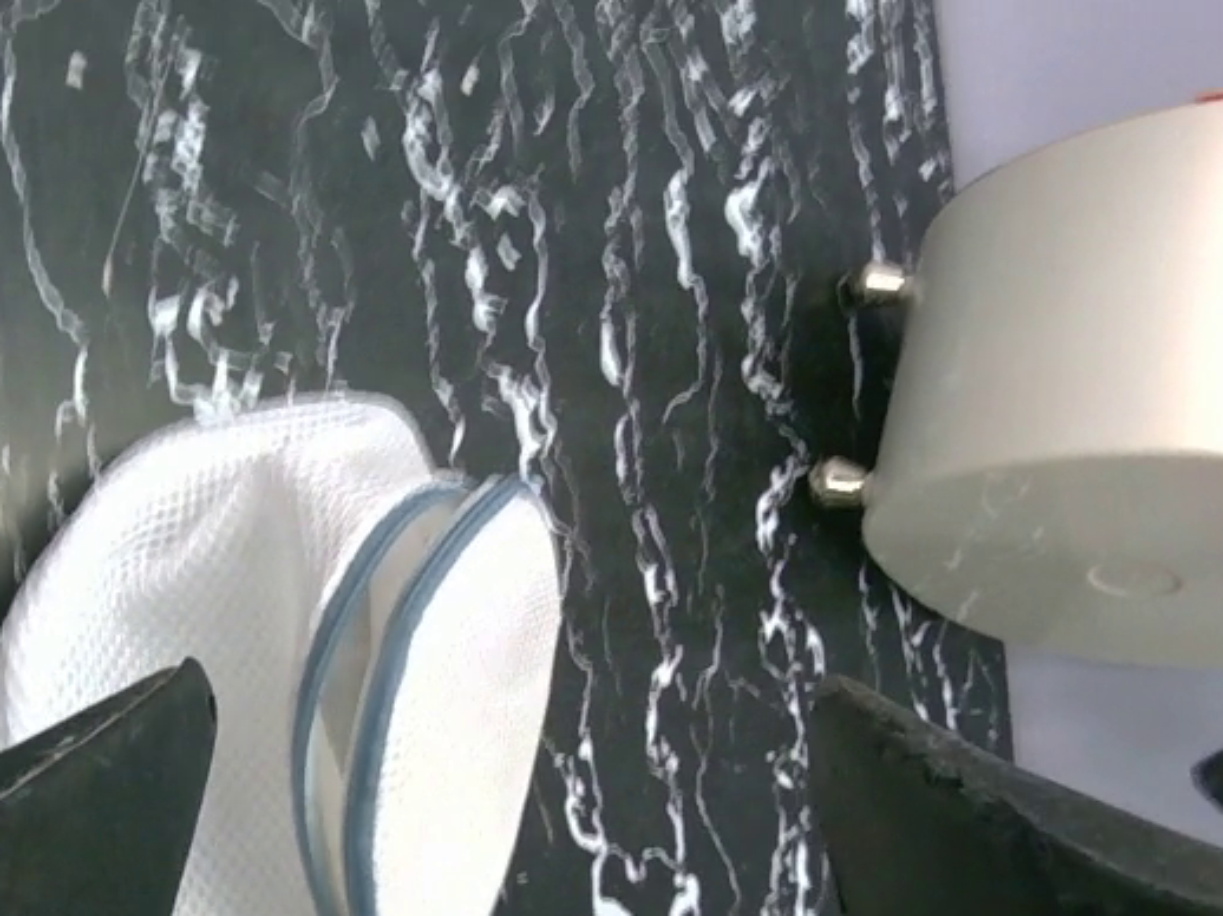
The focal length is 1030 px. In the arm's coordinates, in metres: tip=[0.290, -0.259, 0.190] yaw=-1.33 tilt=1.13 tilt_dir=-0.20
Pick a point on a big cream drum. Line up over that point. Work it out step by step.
Big cream drum: pixel (1179, 478)
Going straight down, the gripper lands at: (74, 678)
Offset right in the image ≈ 0.333 m
Offset up in the image ≈ 0.075 m
Image right, in the arm's axes = (cos(yaw), sin(yaw)) = (cos(-1.33), sin(-1.33)) = (0.238, -0.971)
Image up, in the arm's axes = (-sin(yaw), cos(yaw)) = (0.971, 0.238)
Move = offset right × image right + offset up × image up = 0.333 × (0.238, -0.971) + 0.075 × (0.971, 0.238) = (0.152, -0.305) m
Target = tip + move = (0.290, -0.259) + (0.152, -0.305) = (0.442, -0.564) m
Distance to move = √(0.152² + (-0.305)²) = 0.341 m
Lined up before moving (within 0.02 m)? 0.341 ≥ 0.02, so no
